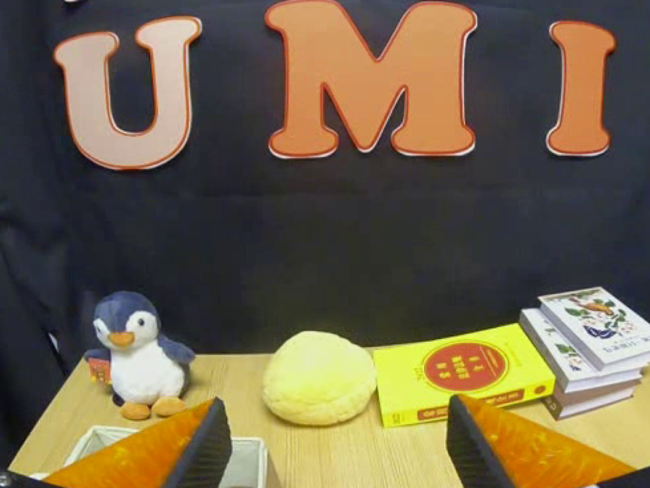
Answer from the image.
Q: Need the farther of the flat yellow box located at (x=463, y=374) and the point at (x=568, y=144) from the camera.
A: The point at (x=568, y=144)
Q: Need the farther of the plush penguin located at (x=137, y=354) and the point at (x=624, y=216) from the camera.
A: The point at (x=624, y=216)
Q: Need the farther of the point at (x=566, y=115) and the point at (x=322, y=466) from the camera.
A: The point at (x=566, y=115)
